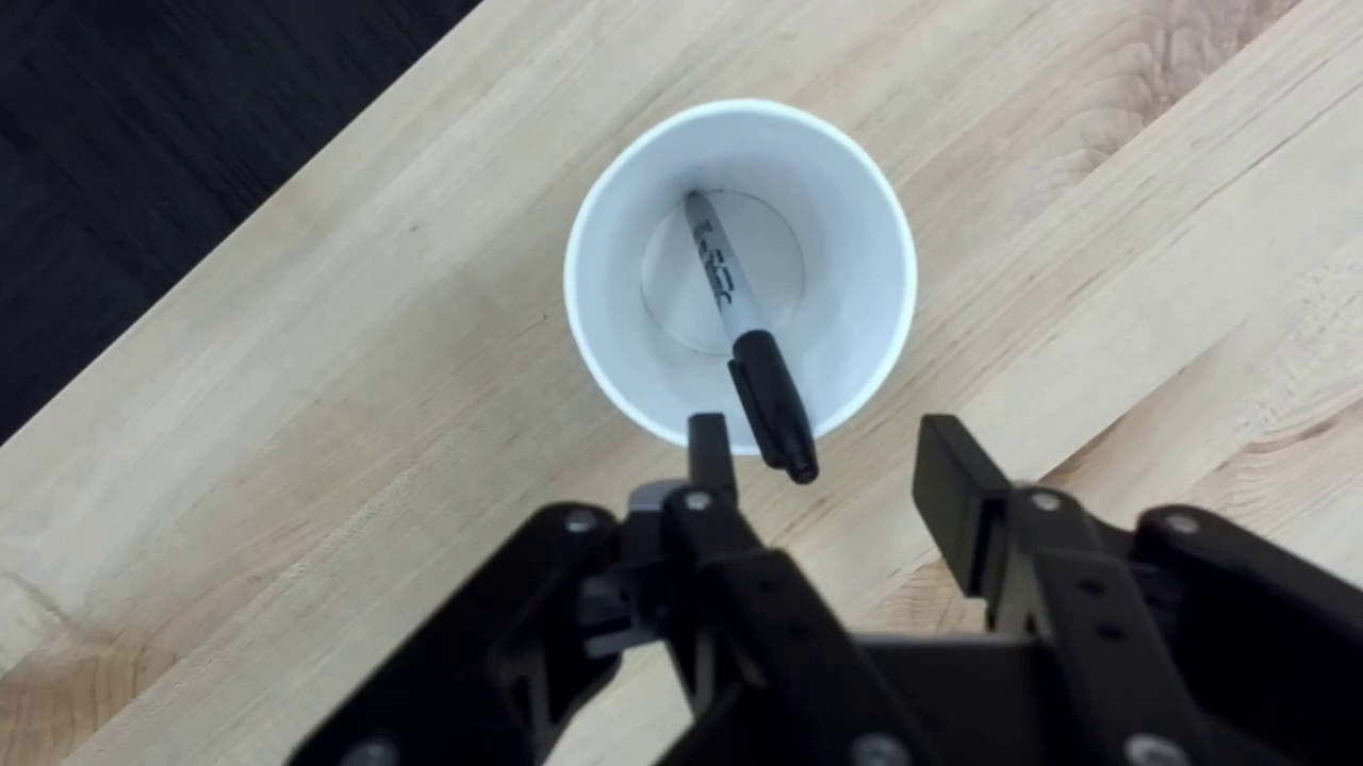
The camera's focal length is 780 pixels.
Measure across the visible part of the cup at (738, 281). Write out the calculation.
True size ≈ 8.8 cm
Endpoints: (615, 405), (867, 154)
Apparent size = √((867 − 615)² + (405 − 154)²) = 356 px
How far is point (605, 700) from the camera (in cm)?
33.2
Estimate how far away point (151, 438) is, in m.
0.31
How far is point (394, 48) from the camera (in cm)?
111.8
